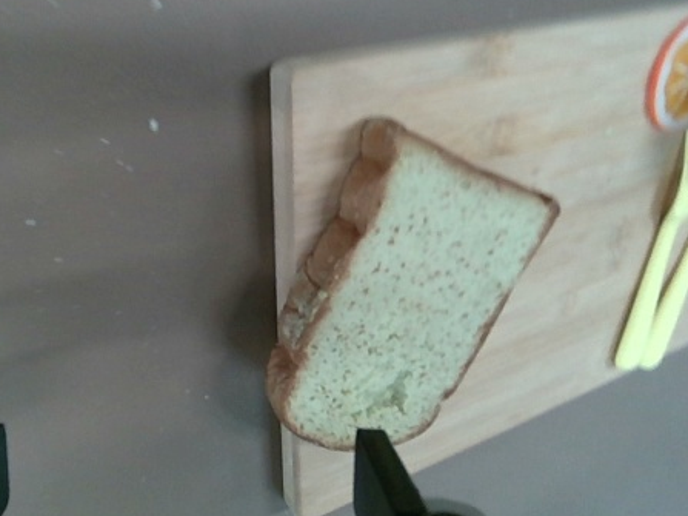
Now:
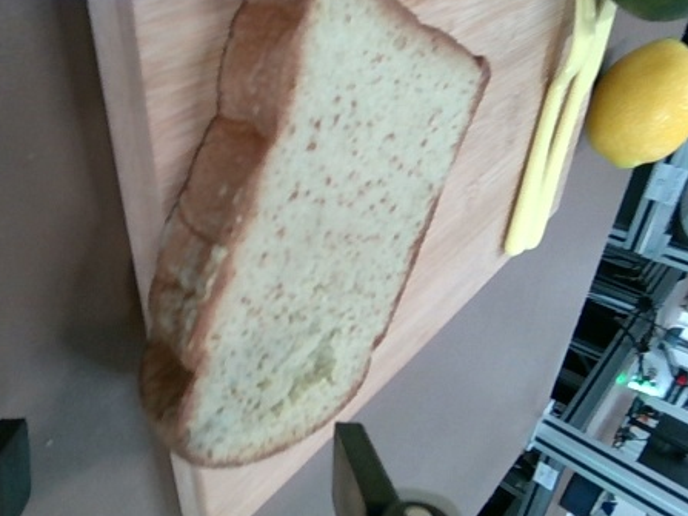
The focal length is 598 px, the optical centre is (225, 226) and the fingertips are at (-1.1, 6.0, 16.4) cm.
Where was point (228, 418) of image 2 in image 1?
[317, 406]
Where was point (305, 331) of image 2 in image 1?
[382, 365]
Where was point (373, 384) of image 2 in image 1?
[455, 439]
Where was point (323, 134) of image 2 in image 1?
[401, 236]
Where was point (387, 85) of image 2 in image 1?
[454, 211]
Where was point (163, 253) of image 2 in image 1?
[292, 290]
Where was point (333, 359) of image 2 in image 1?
[405, 394]
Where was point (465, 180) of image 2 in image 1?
[558, 290]
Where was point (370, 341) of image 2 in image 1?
[439, 391]
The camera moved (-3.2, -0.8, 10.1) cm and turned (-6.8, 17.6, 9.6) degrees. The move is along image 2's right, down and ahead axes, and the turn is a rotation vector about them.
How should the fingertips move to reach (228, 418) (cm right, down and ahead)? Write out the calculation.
Same point in image 1: (317, 406)
Lens distortion: small
With the camera's turn undone = (317, 406) rotated by (6.8, -17.6, -9.6) degrees = (155, 328)
Disparity in y = 328 - 418 = -90 px
Pixels from centre = 328 - 226 = 102 px
Depth = (focal length * move down - pixels from centre * move ahead) / disparity = (598 * (-0.8) - 102 * 10.1) / (-90) = (-478.4 - 1030.2) / (-90) = -1508.6 / (-90) = 16.8 cm
Right of the camera = (x - centre x) * depth / focal length = (228 - 225) * 16.8 / 598 = 0.1 cm
Down from the camera = (y - centre y) * depth / focal length = (418 - 226) * 16.8 / 598 = 5.4 cm
From the fingertips = (right, down, depth) - fingertips = (0.1, 5.4, 16.8) - (-1.1, 6.0, 16.4) = (1.2, -0.6, 0.4) cm
Between the fingers? yes
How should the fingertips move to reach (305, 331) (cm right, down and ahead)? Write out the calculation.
Same point in image 1: (382, 365)
Lens distortion: small
With the camera's turn undone = (382, 365) rotated by (6.8, -17.6, -9.6) degrees = (208, 277)
Disparity in x = 208 - 305 = -97 px
Pixels from centre = 208 - 225 = -17 px
Depth = (focal length * move right - pixels from centre * move ahead) / disparity = (598 * (-3.2) - (-17) * 10.1) / (-97) = (-1913.6 - (-171.7)) / (-97) = -1741.9 / (-97) = 18.0 cm
Right of the camera = (x - centre x) * depth / focal length = (305 - 225) * 18.0 / 598 = 2.4 cm
Down from the camera = (y - centre y) * depth / focal length = (331 - 226) * 18.0 / 598 = 3.2 cm
From the fingertips = (right, down, depth) - fingertips = (2.4, 3.2, 18.0) - (-1.1, 6.0, 16.4) = (3.5, -2.8, 1.6) cm
Between the fingers? no
